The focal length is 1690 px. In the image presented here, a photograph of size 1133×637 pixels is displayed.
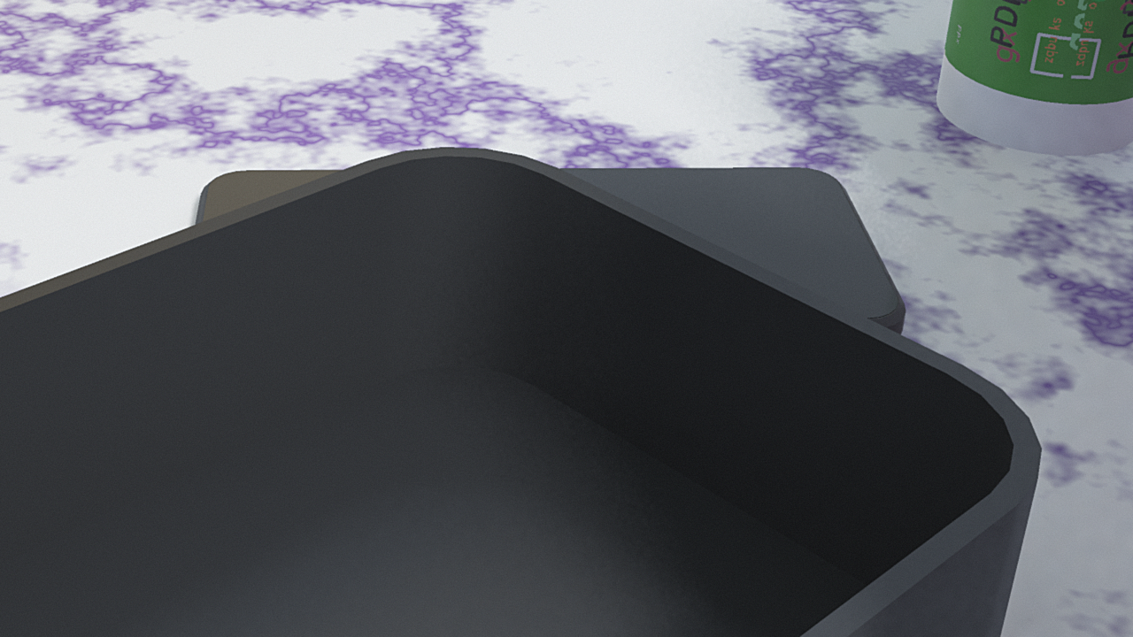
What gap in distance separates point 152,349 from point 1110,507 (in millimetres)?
180

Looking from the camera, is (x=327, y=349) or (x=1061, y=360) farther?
(x=1061, y=360)

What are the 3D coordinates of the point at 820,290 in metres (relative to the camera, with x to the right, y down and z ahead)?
(0.056, -0.006, 0.370)

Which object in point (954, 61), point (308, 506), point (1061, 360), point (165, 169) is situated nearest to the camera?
point (308, 506)

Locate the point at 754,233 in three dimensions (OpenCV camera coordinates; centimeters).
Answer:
(4.4, -2.0, 39.2)

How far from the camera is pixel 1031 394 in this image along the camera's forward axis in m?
0.354

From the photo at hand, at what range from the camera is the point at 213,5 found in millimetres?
517

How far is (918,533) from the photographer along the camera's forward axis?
0.282 m

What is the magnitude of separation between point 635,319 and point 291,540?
7.4 centimetres

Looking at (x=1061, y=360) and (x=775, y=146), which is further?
(x=775, y=146)

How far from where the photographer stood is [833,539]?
0.974 feet

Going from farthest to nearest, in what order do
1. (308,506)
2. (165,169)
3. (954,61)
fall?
(954,61), (165,169), (308,506)

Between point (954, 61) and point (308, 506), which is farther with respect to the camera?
point (954, 61)

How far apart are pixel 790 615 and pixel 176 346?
0.117 metres

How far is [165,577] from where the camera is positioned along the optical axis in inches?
11.36

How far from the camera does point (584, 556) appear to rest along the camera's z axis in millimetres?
298

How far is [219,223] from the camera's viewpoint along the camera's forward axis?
0.972ft

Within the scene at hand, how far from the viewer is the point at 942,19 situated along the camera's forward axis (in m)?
0.535

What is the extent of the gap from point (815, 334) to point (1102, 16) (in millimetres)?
195

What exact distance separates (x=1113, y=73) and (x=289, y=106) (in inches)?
8.62

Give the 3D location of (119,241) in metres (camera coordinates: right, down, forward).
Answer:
(-0.103, -0.018, 0.392)

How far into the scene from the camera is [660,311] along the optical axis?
0.308m

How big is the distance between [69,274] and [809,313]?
123 millimetres
